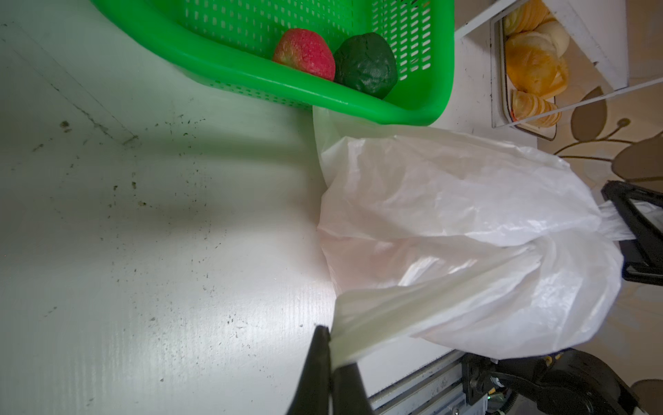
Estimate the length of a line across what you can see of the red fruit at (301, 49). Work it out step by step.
Real span ≈ 4.6 cm
Edges: (279, 42), (334, 60)
Span in the image = √((334 - 279)² + (60 - 42)²) = 58 px
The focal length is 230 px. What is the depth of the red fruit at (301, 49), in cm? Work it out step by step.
Distance = focal length · real span / span in the image = 230 · 4.6 / 58 = 18.2 cm
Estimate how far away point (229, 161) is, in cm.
20.3
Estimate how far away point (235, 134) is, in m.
0.21
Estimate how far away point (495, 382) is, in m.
0.39
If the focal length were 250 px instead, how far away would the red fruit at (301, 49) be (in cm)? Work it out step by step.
Distance = focal length · real span / span in the image = 250 · 4.6 / 58 = 19.8 cm
